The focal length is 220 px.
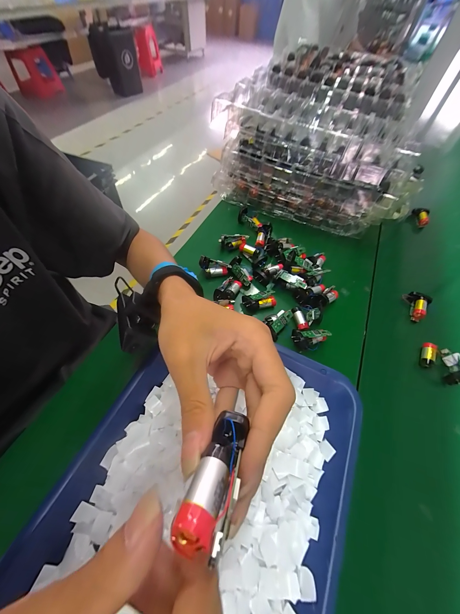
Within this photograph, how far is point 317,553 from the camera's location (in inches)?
7.78

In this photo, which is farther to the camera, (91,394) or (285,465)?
(91,394)

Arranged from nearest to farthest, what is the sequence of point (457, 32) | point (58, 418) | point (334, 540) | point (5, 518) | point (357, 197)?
1. point (334, 540)
2. point (5, 518)
3. point (58, 418)
4. point (357, 197)
5. point (457, 32)

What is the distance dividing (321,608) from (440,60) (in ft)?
3.198

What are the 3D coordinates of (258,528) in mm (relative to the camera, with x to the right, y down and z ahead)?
(27, 208, 210)

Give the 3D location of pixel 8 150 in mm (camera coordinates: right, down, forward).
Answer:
(-171, -120, 172)

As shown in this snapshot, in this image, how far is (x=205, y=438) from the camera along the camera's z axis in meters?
0.114

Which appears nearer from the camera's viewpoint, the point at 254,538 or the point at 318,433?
the point at 254,538

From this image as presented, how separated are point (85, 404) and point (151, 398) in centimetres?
13.2

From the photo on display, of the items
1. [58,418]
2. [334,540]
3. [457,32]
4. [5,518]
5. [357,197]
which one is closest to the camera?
[334,540]

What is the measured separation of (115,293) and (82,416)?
1.085 ft

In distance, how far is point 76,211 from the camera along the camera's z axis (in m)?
0.245

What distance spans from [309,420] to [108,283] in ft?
1.724

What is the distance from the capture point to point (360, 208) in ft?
1.294

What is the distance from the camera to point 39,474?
0.863 feet

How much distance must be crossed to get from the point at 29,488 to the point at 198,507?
0.993ft

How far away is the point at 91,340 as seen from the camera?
13.81 inches

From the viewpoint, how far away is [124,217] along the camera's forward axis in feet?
1.036

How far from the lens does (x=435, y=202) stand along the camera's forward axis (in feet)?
2.142

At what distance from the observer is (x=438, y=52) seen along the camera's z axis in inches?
20.08

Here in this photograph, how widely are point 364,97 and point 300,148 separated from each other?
8.24 inches

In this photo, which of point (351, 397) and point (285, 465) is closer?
point (285, 465)

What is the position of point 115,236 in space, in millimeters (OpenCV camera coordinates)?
(-156, -96, 303)
